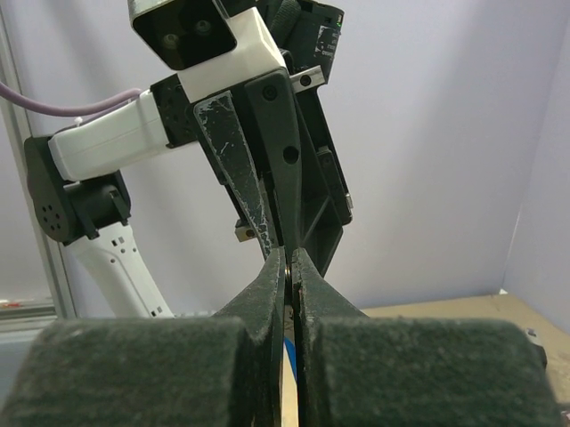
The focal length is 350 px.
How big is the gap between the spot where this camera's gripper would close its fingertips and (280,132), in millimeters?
65

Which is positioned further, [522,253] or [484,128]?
[522,253]

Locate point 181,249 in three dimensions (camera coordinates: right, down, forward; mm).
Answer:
(-232, 66, 740)

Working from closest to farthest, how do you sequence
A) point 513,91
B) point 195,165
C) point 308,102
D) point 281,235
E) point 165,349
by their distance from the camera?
1. point 165,349
2. point 281,235
3. point 308,102
4. point 195,165
5. point 513,91

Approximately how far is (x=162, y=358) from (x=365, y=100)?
2.369ft

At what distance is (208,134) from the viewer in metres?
0.185

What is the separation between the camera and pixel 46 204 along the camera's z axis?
40.3 cm

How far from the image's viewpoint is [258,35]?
0.182m

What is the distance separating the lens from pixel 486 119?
75.1 cm

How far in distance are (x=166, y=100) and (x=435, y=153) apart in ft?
2.078

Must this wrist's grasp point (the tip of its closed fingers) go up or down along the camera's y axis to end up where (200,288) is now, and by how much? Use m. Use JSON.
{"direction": "down", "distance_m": 0.142}

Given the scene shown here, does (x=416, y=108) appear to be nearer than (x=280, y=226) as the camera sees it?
No

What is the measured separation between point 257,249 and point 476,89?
0.570 meters

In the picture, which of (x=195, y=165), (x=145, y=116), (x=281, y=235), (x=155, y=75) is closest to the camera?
(x=281, y=235)

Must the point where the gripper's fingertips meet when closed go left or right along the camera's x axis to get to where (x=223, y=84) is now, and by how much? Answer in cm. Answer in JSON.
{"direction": "left", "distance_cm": 3.5}

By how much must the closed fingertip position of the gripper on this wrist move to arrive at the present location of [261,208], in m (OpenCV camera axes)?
(-0.014, -0.021, 0.028)

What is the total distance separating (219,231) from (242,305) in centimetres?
66.9

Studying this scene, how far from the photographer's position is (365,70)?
667mm

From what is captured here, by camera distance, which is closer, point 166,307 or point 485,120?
point 166,307

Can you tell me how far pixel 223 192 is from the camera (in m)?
0.708

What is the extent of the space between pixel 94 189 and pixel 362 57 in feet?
1.692

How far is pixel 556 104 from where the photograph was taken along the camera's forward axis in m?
0.738

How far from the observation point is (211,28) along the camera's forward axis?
0.172 meters

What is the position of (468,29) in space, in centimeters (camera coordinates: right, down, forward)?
(34.4, -36.5, 66.8)

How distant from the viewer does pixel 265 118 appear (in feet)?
0.580

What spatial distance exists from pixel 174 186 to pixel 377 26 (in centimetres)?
48.8

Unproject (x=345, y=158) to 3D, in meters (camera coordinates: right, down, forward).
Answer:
(0.113, -0.124, 0.733)
